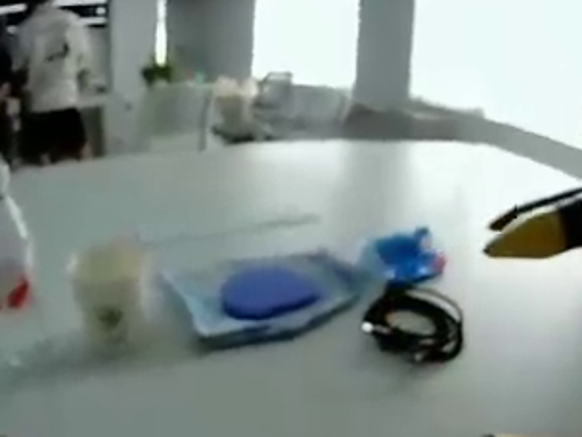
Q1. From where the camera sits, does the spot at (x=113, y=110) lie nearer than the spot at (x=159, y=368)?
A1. no

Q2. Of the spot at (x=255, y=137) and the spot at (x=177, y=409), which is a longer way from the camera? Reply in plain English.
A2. The spot at (x=255, y=137) sits farther back.

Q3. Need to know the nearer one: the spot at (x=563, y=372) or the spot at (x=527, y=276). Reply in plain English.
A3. That would be the spot at (x=563, y=372).

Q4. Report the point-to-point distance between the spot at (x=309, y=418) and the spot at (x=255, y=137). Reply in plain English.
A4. That's roughly 271.2 cm.

